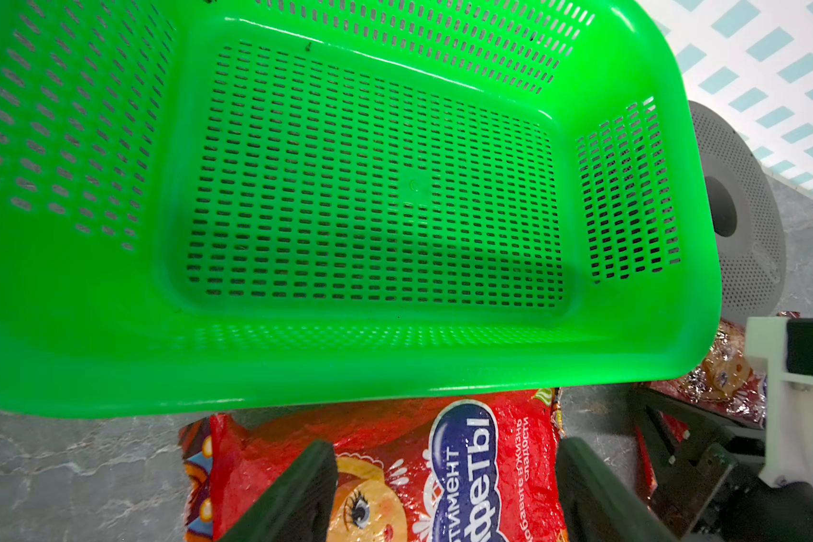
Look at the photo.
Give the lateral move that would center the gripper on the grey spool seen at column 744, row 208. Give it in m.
0.285 m right, more or less.
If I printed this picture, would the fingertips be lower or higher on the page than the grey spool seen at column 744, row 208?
In the picture, the fingertips appear lower than the grey spool seen at column 744, row 208.
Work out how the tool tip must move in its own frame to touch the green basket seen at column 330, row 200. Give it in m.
The fingertips will meet the green basket seen at column 330, row 200 after a gripper-frame move of 0.077 m left, 0.033 m up and 0.161 m forward.
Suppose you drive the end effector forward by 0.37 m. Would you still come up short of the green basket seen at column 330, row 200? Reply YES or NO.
NO
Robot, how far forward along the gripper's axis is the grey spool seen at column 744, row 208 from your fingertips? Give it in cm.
Around 23.4 cm to go.
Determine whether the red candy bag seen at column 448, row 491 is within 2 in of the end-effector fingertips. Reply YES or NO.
NO
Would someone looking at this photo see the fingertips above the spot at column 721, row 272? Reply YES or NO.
NO.
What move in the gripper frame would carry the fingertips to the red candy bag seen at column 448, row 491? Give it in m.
Move the gripper 0.004 m right, 0.087 m down and 0.045 m forward.
